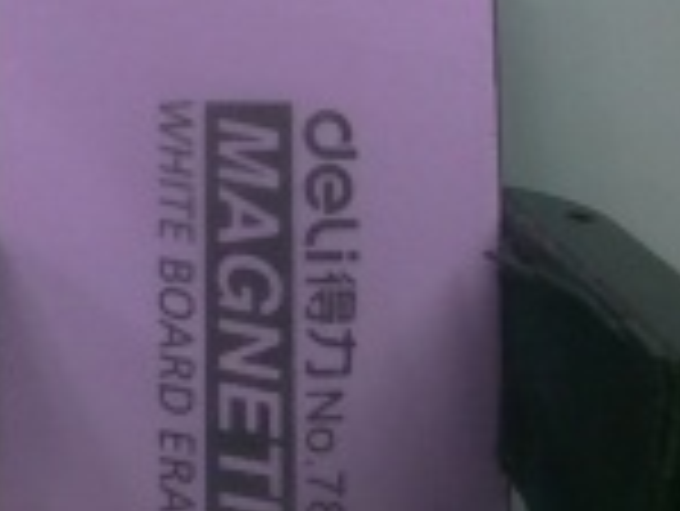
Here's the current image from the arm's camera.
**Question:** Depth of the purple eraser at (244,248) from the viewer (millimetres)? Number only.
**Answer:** 85

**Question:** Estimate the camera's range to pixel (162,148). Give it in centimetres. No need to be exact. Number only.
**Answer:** 8

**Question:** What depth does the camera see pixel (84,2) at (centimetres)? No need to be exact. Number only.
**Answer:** 8

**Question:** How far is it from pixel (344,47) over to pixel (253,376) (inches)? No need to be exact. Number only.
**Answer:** 1

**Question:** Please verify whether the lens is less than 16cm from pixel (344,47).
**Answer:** yes

